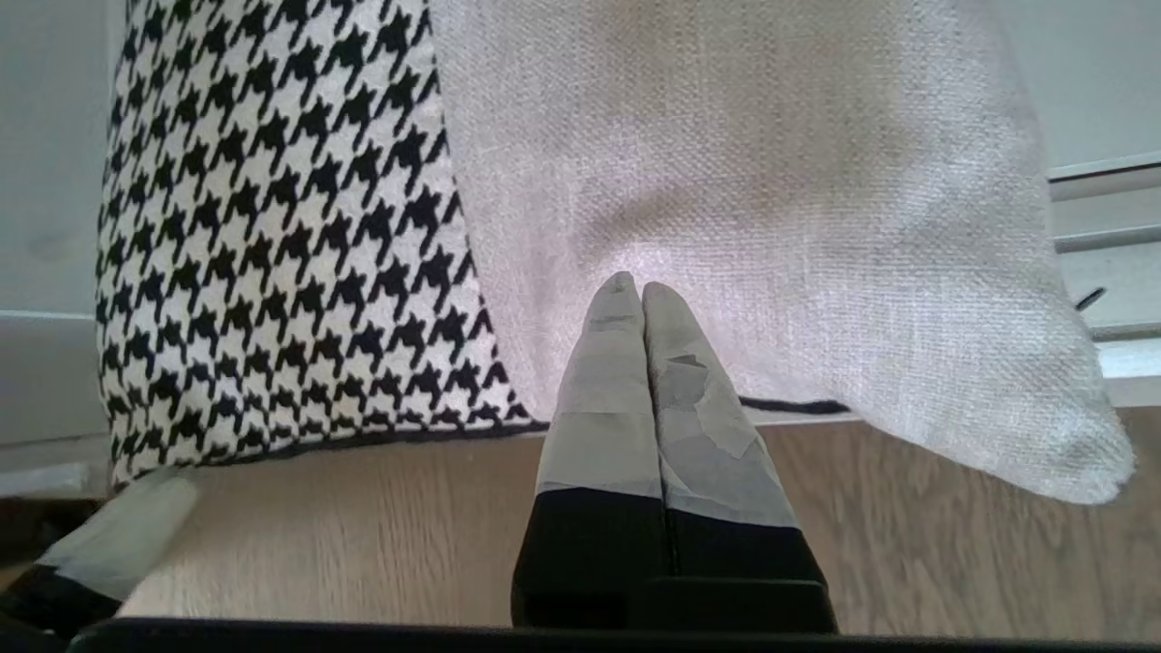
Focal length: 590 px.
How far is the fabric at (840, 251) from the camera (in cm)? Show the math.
Physical size ~ 17.0 cm
Edges: (475, 251), (1052, 251)
Apparent size = 1052 - 475 = 577 px
Depth = focal length * physical size / apparent size = 590 * 17.0 / 577 = 17.4 cm
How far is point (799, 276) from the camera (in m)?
0.161
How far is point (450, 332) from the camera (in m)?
0.221
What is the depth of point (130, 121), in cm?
25.6
